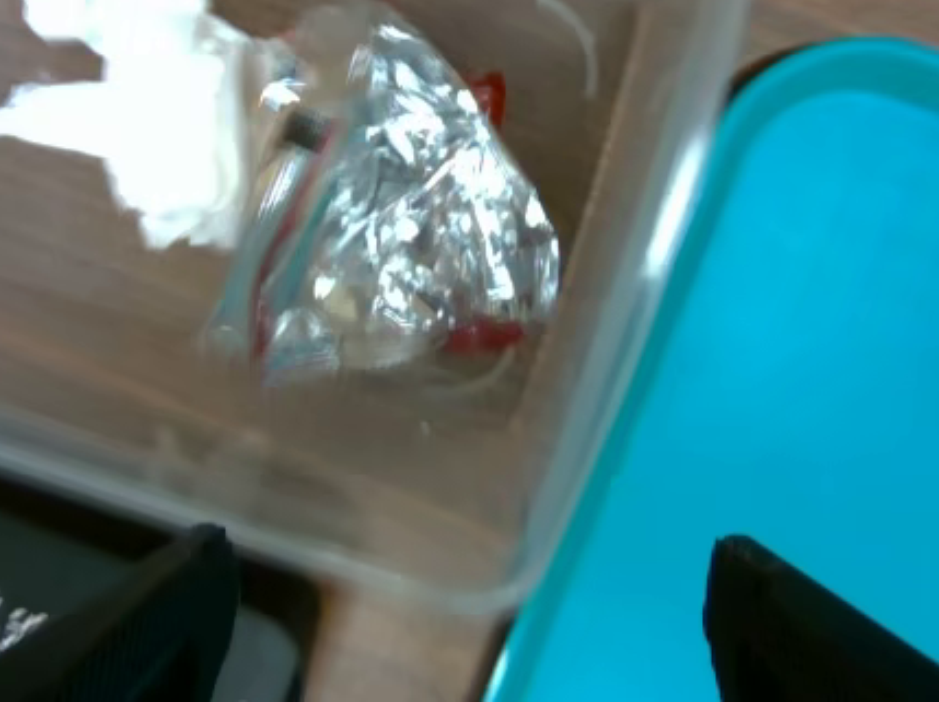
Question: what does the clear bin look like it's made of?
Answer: it looks like it's made of see-through plastic.

Question: How far across, left or right, is the crumpled white paper napkin at (130, 101) from the jaws?
Answer: left by 10.6 centimetres

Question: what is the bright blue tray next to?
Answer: it's next to the clear bin.

Question: Along the gripper's forward direction, how far do the fingertips have left to the crumpled white paper napkin at (130, 101)?
Answer: about 15.4 centimetres

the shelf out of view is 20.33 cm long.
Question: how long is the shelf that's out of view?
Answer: 20.33 cm

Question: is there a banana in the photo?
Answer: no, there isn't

